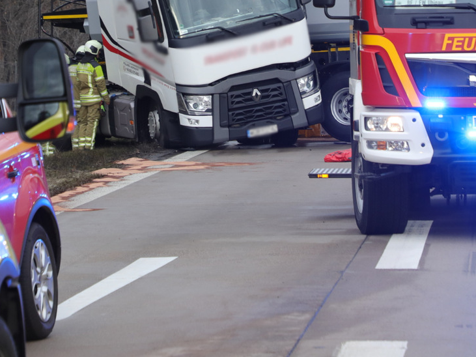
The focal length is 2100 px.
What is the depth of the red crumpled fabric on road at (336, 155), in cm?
2532.8
